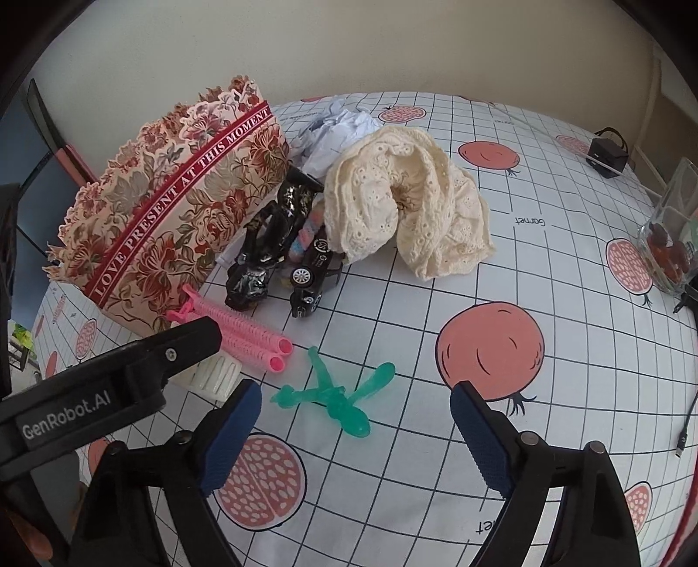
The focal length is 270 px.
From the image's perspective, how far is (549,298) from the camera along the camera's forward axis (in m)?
0.147

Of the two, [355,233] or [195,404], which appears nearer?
[355,233]

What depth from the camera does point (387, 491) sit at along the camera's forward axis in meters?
0.117

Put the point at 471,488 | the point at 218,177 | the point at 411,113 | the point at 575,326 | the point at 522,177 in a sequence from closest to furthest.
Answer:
the point at 471,488 < the point at 575,326 < the point at 218,177 < the point at 522,177 < the point at 411,113

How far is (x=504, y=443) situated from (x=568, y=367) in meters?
0.106

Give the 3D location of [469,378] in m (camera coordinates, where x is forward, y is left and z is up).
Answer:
(0.137, -0.064, -0.039)

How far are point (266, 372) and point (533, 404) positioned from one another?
163 millimetres

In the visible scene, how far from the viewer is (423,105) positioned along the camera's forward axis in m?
0.305

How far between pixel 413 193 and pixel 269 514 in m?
0.203

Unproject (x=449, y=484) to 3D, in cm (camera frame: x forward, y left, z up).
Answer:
(11.2, -5.0, -9.2)

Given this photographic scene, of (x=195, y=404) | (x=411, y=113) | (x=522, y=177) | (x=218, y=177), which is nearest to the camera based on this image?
(x=195, y=404)

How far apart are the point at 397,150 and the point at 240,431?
15.1 centimetres

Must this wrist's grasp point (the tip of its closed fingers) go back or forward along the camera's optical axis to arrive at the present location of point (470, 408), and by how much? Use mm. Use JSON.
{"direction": "back", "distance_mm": 42}

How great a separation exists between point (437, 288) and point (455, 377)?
5.8 centimetres

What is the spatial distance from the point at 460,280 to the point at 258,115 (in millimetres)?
222

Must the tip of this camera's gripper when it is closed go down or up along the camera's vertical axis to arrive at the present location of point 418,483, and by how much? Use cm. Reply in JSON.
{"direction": "down", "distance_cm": 5.5}

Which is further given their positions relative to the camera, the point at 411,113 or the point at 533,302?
the point at 411,113

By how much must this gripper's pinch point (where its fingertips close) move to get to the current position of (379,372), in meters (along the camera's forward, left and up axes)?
(0.015, -0.013, 0.001)

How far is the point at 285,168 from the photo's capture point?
247 millimetres

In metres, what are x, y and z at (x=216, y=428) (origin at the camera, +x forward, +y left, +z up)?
(0.071, 0.044, -0.038)

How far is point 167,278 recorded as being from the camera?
17.0 centimetres

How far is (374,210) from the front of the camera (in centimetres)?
12.5

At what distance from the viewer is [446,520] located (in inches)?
4.02

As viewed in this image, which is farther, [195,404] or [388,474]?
[195,404]

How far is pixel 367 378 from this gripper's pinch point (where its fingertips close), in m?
0.019

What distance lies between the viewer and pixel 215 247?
206mm

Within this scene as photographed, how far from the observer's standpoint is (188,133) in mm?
140
